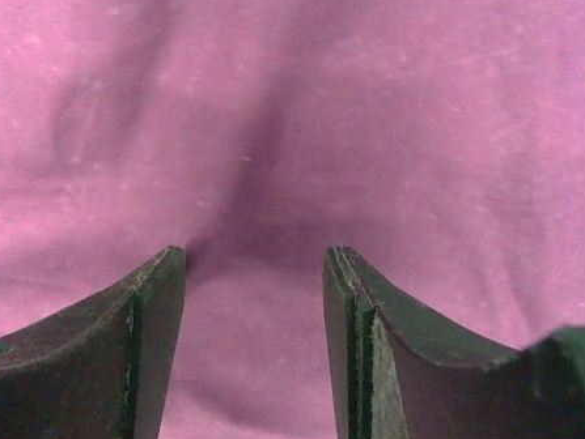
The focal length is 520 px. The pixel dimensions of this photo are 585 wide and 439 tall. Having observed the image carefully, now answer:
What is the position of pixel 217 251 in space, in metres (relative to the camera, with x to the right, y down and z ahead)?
(-0.024, 0.010, 0.164)

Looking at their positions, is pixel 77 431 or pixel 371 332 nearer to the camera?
pixel 77 431

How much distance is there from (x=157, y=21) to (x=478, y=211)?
0.11m

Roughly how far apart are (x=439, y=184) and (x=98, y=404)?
0.11 m

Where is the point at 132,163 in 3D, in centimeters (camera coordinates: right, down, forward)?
(-4.8, -1.7, 15.2)

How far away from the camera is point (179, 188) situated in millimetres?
155

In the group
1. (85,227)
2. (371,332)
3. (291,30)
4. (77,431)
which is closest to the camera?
(77,431)

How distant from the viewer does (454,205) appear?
0.506 feet

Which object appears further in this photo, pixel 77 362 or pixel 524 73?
pixel 524 73

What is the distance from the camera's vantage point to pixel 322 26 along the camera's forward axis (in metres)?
0.13

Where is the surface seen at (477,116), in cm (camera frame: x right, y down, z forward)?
(5.1, -2.9, 14.3)

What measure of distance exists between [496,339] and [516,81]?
0.09m

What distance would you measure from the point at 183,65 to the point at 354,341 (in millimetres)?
87

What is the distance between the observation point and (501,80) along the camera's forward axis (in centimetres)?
13.8

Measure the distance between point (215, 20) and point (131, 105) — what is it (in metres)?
0.03

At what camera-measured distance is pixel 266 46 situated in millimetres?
137

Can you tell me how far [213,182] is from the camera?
15.4 centimetres

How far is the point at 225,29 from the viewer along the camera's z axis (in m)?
0.14

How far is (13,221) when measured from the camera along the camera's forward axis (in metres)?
0.16

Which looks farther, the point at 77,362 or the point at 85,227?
the point at 85,227

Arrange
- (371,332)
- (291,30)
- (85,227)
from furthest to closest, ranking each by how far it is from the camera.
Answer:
1. (85,227)
2. (291,30)
3. (371,332)

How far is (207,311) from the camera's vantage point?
17.3 centimetres

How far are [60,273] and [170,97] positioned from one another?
0.237 ft
